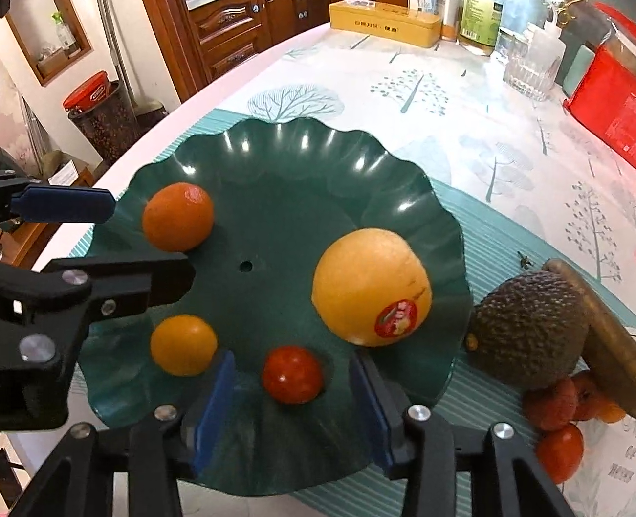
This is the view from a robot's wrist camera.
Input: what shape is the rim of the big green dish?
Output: round with wavy, scalloped edges
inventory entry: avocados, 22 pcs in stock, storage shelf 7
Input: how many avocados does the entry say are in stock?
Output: the entry lists 22 pcs in stock.
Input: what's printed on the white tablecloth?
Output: drawings of trees
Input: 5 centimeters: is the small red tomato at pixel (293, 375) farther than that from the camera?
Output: Yes.
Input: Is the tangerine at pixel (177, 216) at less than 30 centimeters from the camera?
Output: Yes.
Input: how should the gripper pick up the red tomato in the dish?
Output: gently, with a light squeeze
